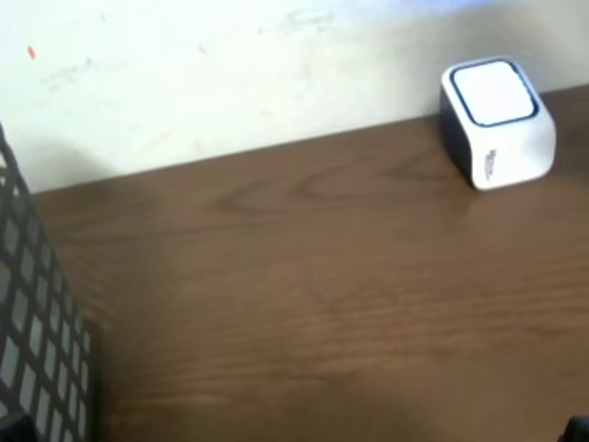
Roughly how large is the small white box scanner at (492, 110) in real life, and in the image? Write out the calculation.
Actual size ≈ 13.5 cm
Edge pixels: (480, 60), (511, 183)
Size in pixels = √((511 − 480)² + (183 − 60)²) = 127 px
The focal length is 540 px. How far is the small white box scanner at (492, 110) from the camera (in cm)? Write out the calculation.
Depth = focal length × actual size ÷ size in pixels = 540 × 13.5 ÷ 127 = 57.4 cm
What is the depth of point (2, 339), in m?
0.267
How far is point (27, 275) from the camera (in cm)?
32.1
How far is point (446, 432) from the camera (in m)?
0.381
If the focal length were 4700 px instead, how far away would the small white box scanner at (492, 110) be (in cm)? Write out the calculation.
Depth = focal length × actual size ÷ size in pixels = 4700 × 13.5 ÷ 127 = 499.6 cm
